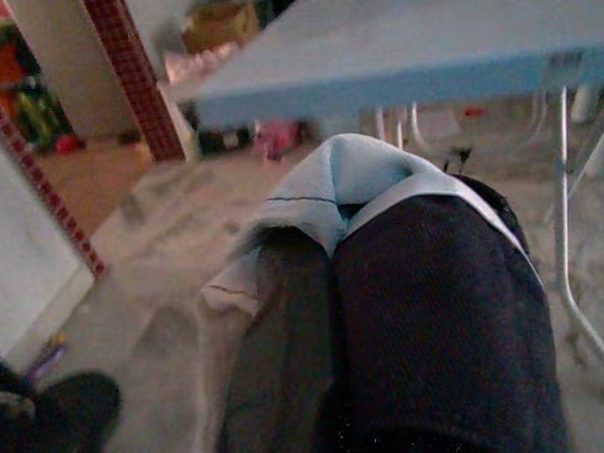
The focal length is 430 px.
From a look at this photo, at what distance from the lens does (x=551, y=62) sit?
37.1 centimetres

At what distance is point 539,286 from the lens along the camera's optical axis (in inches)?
2.65

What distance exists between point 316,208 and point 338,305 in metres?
0.022

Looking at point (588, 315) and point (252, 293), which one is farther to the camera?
point (588, 315)

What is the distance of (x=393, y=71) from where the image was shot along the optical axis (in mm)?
414

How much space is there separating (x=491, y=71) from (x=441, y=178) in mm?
365

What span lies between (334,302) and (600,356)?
3.205 feet

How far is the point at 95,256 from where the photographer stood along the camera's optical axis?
1.393m

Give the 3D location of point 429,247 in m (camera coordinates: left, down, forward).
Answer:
(-0.019, 0.003, 0.065)

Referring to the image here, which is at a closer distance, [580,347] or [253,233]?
[253,233]

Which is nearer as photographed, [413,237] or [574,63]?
[413,237]

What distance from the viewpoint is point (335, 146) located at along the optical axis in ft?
0.307

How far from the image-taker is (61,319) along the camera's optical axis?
1.254 m

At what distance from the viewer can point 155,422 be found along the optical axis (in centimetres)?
93.2

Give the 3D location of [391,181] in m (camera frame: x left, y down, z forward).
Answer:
(-0.018, -0.009, 0.087)

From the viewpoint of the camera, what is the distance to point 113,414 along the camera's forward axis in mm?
951

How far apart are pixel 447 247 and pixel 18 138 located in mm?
1379

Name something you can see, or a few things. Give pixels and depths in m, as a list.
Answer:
- pale blue collar (343, 181): 0.089 m
